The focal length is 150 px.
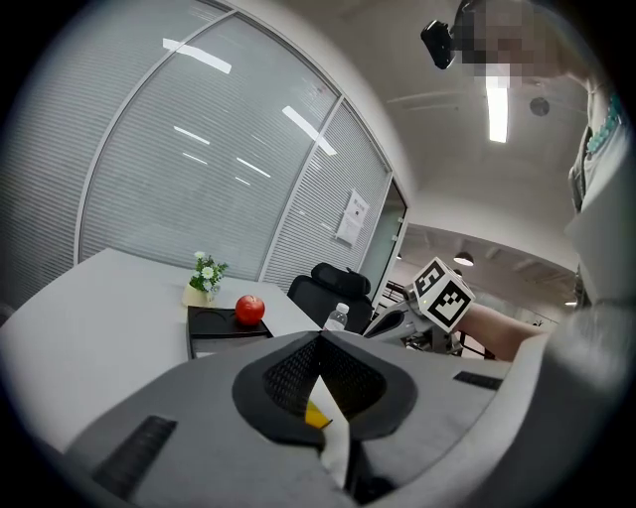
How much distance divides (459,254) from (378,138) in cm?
351.5

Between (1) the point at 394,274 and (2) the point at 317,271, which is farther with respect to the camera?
(1) the point at 394,274

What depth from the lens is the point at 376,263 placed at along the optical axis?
249.2 cm

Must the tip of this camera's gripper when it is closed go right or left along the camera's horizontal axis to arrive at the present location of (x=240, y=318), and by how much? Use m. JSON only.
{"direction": "left", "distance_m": 0.213}

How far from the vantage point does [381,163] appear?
1.551 m

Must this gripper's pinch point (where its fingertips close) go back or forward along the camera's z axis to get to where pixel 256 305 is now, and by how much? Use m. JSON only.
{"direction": "forward", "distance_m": 0.261}

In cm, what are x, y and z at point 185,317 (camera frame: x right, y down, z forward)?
(-41.3, 19.0, 35.0)

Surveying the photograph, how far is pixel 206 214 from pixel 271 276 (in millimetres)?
572

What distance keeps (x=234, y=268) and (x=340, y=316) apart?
2.296 feet

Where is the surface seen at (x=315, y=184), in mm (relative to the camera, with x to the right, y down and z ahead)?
(-32, -534, 1056)

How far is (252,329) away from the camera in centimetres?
35.4

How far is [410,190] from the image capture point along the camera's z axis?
2213mm

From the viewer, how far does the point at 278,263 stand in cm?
103.7

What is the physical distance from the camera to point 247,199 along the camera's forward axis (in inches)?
31.07

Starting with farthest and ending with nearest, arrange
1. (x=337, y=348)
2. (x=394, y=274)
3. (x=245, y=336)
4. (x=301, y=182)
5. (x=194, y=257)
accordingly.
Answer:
(x=394, y=274) → (x=301, y=182) → (x=194, y=257) → (x=245, y=336) → (x=337, y=348)

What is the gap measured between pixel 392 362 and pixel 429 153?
3.660 meters

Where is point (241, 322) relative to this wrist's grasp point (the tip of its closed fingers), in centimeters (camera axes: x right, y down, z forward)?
(-21.5, 12.7, 24.4)

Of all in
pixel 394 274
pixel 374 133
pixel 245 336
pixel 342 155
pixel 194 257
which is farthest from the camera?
pixel 394 274

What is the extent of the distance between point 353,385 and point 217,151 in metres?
0.986

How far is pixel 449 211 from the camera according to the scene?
6.576ft

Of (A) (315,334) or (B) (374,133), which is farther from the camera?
(B) (374,133)

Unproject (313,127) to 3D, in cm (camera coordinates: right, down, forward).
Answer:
(-4.6, -93.5, 89.7)

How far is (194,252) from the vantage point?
668 millimetres

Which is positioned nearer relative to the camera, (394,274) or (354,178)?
(354,178)

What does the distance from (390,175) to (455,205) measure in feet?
4.721

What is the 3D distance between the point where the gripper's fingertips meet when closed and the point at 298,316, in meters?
0.648

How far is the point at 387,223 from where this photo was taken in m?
2.509
